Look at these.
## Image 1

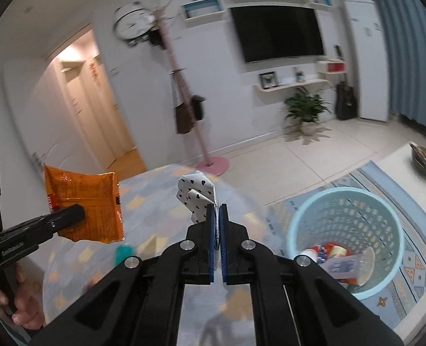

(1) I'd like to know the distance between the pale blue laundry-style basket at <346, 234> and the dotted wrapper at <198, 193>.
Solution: roughly 0.48 m
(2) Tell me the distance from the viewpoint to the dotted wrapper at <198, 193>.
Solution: roughly 0.13 m
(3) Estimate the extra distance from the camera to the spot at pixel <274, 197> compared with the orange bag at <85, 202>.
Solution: roughly 1.10 m
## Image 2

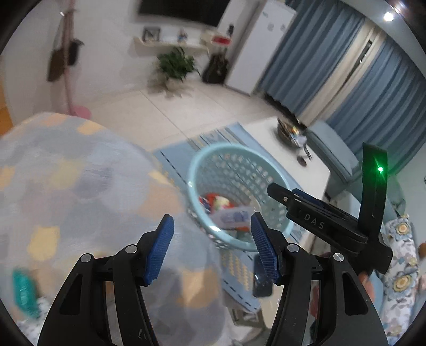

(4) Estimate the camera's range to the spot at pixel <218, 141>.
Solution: roughly 0.81 m
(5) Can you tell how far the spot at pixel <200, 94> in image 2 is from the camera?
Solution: roughly 1.89 m
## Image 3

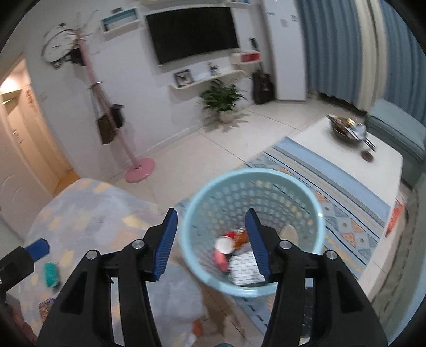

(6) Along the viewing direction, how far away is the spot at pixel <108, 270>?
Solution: roughly 0.06 m
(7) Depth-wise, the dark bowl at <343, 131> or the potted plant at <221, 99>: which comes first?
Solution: the dark bowl
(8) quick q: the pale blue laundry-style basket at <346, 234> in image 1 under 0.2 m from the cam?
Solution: no
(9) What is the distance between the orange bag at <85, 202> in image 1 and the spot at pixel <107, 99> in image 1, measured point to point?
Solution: roughly 3.42 m
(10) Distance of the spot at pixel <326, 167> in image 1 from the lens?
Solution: roughly 1.31 m
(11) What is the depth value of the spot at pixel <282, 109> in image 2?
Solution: roughly 2.51 m
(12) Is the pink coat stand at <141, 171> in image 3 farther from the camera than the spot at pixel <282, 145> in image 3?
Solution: yes
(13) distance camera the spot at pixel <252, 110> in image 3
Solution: roughly 2.11 m
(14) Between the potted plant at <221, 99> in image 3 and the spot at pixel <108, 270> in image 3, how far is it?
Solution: roughly 1.88 m
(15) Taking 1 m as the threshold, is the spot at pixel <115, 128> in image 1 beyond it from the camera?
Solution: yes
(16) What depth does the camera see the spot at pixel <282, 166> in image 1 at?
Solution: roughly 1.49 m
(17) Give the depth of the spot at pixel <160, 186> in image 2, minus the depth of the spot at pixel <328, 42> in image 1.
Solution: -1.19 m
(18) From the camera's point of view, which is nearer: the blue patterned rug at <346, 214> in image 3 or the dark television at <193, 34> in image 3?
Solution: the blue patterned rug
